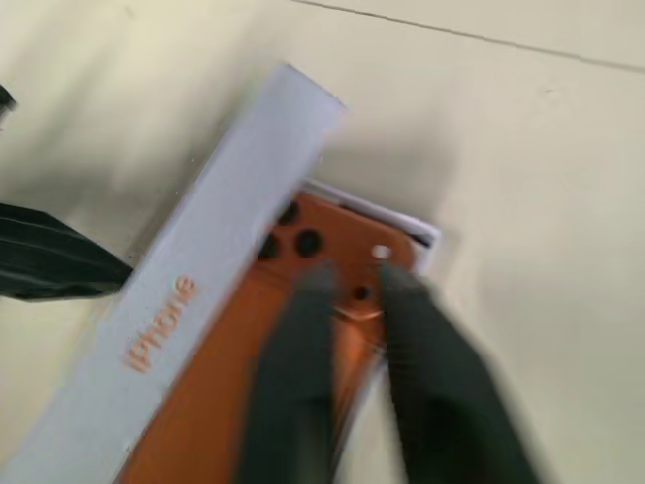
- Give the depth of the surface at x=48, y=125 relative to the camera. Measure in millimetres. Answer in JSON.
- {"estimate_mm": 287}
- What's the depth to the surface at x=120, y=182? Measure in millimetres. Answer in JSON.
- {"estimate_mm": 252}
- Distance of the surface at x=125, y=141 from the lens? Measure in millimetres. Answer in JSON.
- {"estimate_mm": 262}
- Relative to the camera, is the surface at x=93, y=74 nearer than the surface at x=430, y=15? Answer in JSON.
- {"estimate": false}
- Between the surface at x=93, y=74 and the surface at x=105, y=165, how far is it? Measure in millimetres. Answer in JSON.
- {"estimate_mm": 86}
- Could you estimate how far the surface at x=105, y=165 is from the camera? Measure in millimetres. Answer in JSON.
- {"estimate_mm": 260}
- If I drew a straight line from the surface at x=48, y=125 to the surface at x=125, y=169, how long would it be? Measure in millimetres. Answer in JSON.
- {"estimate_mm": 88}
